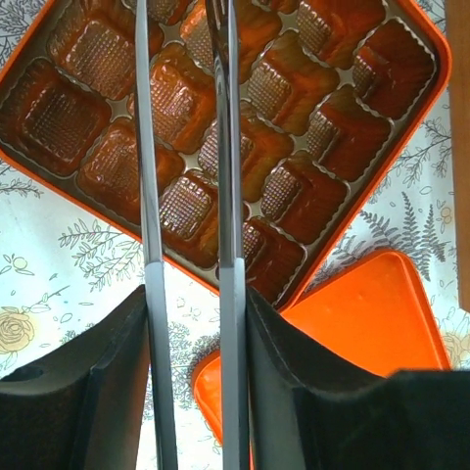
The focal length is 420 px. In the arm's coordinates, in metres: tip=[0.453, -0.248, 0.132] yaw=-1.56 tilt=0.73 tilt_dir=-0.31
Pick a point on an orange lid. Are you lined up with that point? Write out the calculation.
Orange lid: at (364, 315)
Where the gripper would land, going straight down: (165, 255)
Gap right in the picture ≈ 0.161 m
Gap up in the picture ≈ -0.069 m
Picture right, in the arm's axes = (cos(yaw), sin(yaw)) = (cos(-1.56), sin(-1.56)) = (0.011, -1.000)
Picture up, in the arm's axes = (-sin(yaw), cos(yaw)) = (1.000, 0.011)
Move = gap right × picture right + gap up × picture up = 0.161 × (0.011, -1.000) + (-0.069) × (1.000, 0.011) = (-0.067, -0.162) m
Goal = tip + move = (0.453, -0.248) + (-0.067, -0.162) = (0.386, -0.410) m
Length of the move = √((-0.067)² + (-0.162)²) = 0.175 m
Lined up (within 0.02 m)? 0.175 ≥ 0.02, so no
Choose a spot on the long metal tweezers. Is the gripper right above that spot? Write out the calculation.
Long metal tweezers: at (151, 227)
Where the gripper would land, going straight down: (165, 255)
Gap right in the picture ≈ -0.018 m
Gap up in the picture ≈ 0.026 m
Picture right, in the arm's axes = (cos(yaw), sin(yaw)) = (cos(-1.56), sin(-1.56)) = (0.011, -1.000)
Picture up, in the arm's axes = (-sin(yaw), cos(yaw)) = (1.000, 0.011)
Move = gap right × picture right + gap up × picture up = -0.018 × (0.011, -1.000) + 0.026 × (1.000, 0.011) = (0.026, 0.018) m
Goal = tip + move = (0.453, -0.248) + (0.026, 0.018) = (0.479, -0.230) m
Length of the move = √(0.026² + 0.018²) = 0.032 m
Lined up (within 0.02 m)? 0.032 ≥ 0.02, so no
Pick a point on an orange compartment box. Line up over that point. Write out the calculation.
Orange compartment box: at (344, 61)
Where the gripper would land, going straight down: (165, 255)
Gap right in the picture ≈ 0.102 m
Gap up in the picture ≈ 0.100 m
Picture right, in the arm's axes = (cos(yaw), sin(yaw)) = (cos(-1.56), sin(-1.56)) = (0.011, -1.000)
Picture up, in the arm's axes = (-sin(yaw), cos(yaw)) = (1.000, 0.011)
Move = gap right × picture right + gap up × picture up = 0.102 × (0.011, -1.000) + 0.100 × (1.000, 0.011) = (0.101, -0.101) m
Goal = tip + move = (0.453, -0.248) + (0.101, -0.101) = (0.554, -0.349) m
Length of the move = √(0.101² + (-0.101)²) = 0.143 m
Already lined up (within 0.02 m)? 0.143 ≥ 0.02, so no
